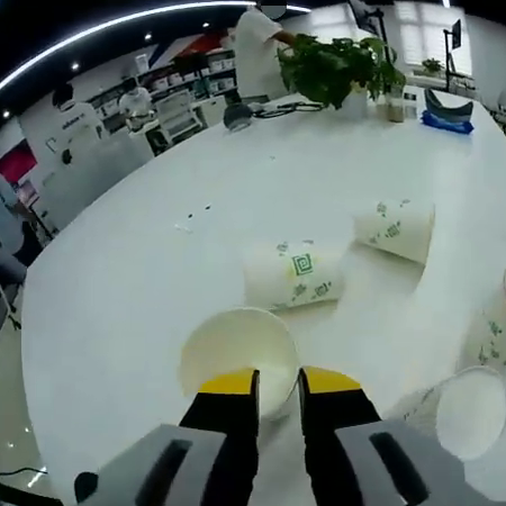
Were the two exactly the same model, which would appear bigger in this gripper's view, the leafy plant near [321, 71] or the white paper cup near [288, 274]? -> The white paper cup
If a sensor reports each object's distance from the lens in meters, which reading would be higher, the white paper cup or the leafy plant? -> The leafy plant
